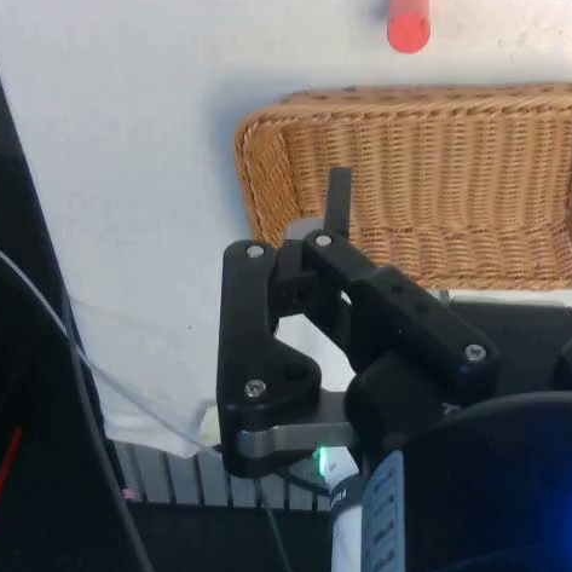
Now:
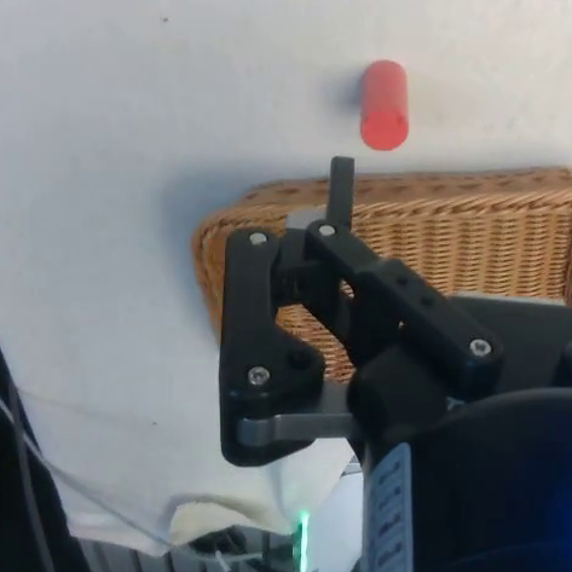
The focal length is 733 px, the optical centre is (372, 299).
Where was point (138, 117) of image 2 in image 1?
[187, 26]
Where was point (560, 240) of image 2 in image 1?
[566, 152]
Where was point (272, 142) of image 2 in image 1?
[306, 51]
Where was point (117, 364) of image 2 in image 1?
[159, 267]
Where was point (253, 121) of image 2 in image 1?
[290, 31]
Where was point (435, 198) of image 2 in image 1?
[453, 101]
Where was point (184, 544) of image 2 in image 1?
[212, 447]
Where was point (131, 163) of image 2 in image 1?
[179, 70]
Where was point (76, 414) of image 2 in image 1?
[119, 315]
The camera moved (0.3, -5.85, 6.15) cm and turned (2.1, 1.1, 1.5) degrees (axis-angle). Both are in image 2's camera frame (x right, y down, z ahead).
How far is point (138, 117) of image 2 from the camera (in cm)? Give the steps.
In image 1: (187, 26)
Lens distortion: small
Corrected for the turn = (187, 26) rotated by (-2.1, -1.1, -1.5) degrees = (168, 60)
Shift in y = 60 - 117 = -57 px
Pixels from centre = 60 - 299 = -239 px
Depth = (focal length · move down - pixels from centre · move ahead) / shift = (733 · (-5.85) - (-239) · 6.15) / (-57) = (-4288.05 - (-1469.85)) / (-57) = -2818.2 / (-57) = 49.4 cm
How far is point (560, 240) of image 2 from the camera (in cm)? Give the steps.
In image 1: (566, 152)
Lens distortion: small
Corrected for the turn = (566, 152) rotated by (-2.1, -1.1, -1.5) degrees = (546, 176)
Shift in y = 176 - 240 = -64 px
Pixels from centre = 176 - 299 = -123 px
Depth = (focal length · move down - pixels from centre · move ahead) / shift = (733 · (-5.85) - (-123) · 6.15) / (-64) = (-4288.05 - (-756.45)) / (-64) = -3531.6 / (-64) = 55.2 cm
